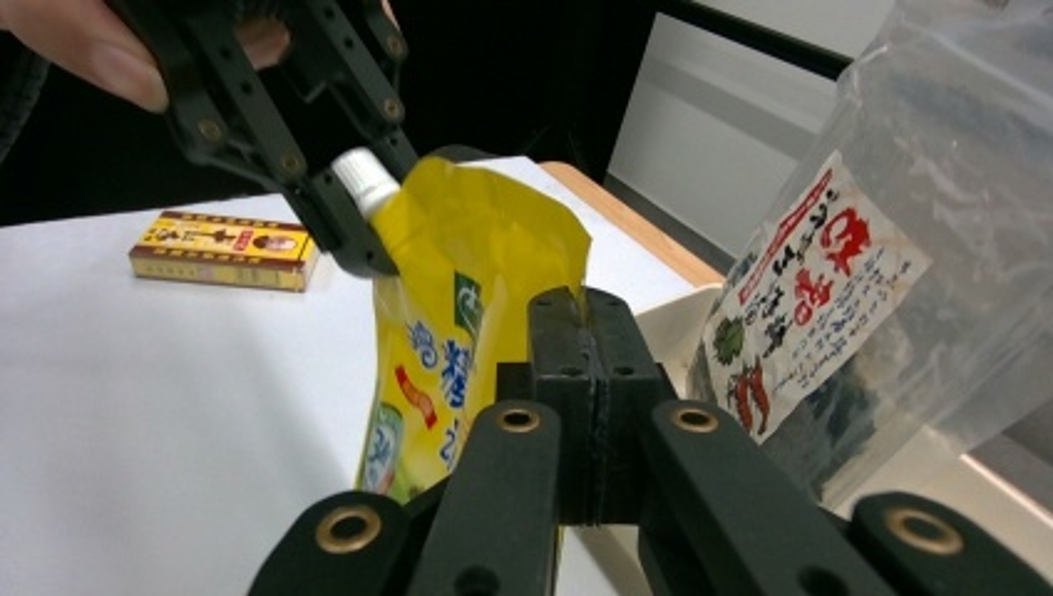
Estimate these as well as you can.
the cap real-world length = 2 cm
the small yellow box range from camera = 40 cm
